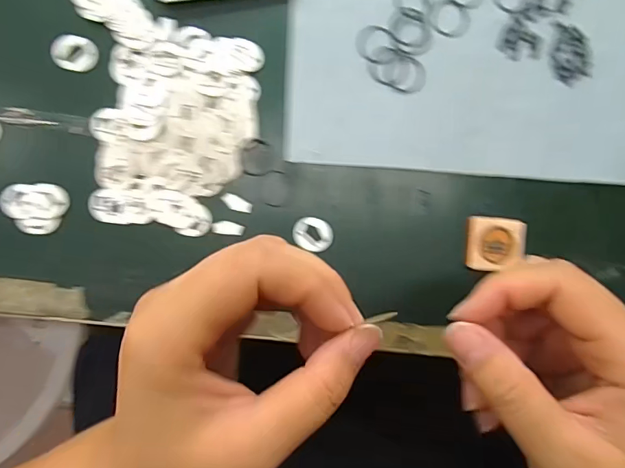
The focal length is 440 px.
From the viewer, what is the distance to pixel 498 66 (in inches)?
10.00

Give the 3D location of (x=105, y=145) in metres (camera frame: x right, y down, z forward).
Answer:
(-0.109, -0.047, 0.233)

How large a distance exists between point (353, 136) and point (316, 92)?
0.104 ft

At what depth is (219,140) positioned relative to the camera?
9.20 inches

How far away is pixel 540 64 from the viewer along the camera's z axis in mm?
256

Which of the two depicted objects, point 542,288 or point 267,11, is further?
point 267,11

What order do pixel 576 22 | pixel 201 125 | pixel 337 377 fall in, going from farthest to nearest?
pixel 576 22 → pixel 201 125 → pixel 337 377

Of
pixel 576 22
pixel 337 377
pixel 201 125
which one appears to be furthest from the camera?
pixel 576 22

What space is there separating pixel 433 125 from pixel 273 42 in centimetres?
10.1

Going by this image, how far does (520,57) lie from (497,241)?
108 millimetres

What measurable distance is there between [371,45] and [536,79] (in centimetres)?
9.8

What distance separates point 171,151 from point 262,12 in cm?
9.3

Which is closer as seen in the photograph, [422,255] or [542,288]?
[542,288]

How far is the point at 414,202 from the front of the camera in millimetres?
250

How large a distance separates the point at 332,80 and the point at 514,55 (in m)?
0.11

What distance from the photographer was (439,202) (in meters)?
0.25

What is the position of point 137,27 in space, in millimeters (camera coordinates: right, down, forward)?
(-93, -111, 235)

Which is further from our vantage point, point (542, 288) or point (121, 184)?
point (121, 184)

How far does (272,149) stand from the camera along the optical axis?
9.59 inches

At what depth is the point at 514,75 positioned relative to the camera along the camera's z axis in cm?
25.5

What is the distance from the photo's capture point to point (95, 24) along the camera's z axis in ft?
0.77

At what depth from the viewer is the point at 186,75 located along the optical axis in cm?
23.3

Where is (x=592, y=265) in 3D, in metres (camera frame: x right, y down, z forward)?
(0.166, 0.019, 0.261)
